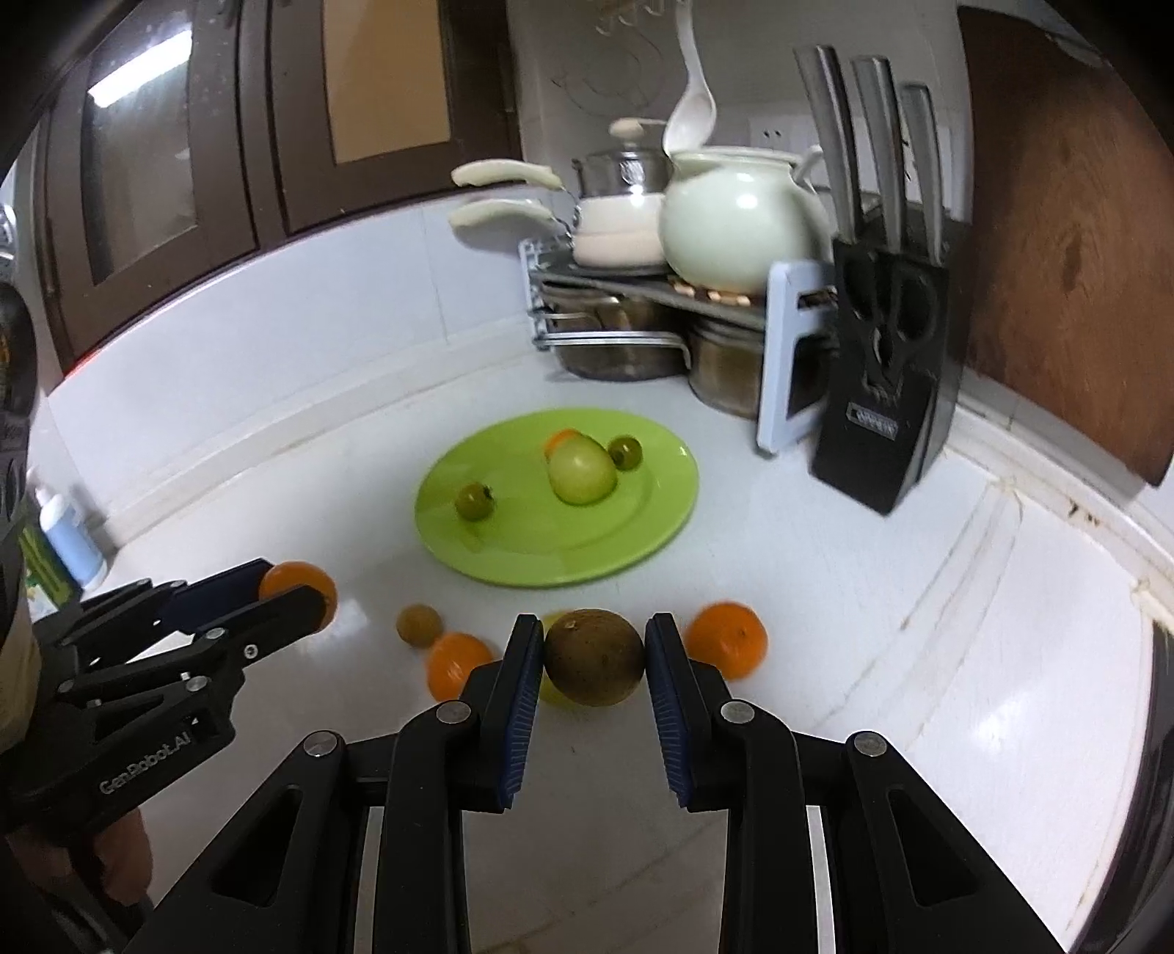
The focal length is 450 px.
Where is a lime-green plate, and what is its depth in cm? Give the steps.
Position in the image: (536, 541)
Endpoints: (416, 525), (697, 469)
Apparent size = √((697 - 416)² + (525 - 469)²) = 287 px
True size ≈ 21.4 cm
Depth = focal length · true size / apparent size = 450 · 21.4 / 287 = 33.6 cm
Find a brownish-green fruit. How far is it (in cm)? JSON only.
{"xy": [593, 654], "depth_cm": 10.8}
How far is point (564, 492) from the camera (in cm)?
32.5
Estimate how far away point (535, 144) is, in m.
0.494
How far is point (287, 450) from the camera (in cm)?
48.3
